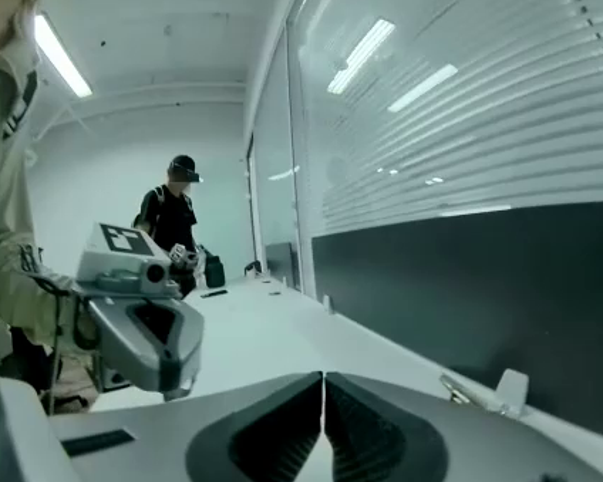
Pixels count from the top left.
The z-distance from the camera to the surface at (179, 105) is 2.65 m.
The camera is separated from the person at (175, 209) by 1.33 m.
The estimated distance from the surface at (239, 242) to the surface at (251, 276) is 1.33 m.
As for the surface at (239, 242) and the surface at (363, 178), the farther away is the surface at (239, 242).
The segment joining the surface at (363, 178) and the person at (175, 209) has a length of 1.27 m.
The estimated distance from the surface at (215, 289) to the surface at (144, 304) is 1.18 m.
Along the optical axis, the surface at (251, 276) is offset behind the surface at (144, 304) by 1.42 m.
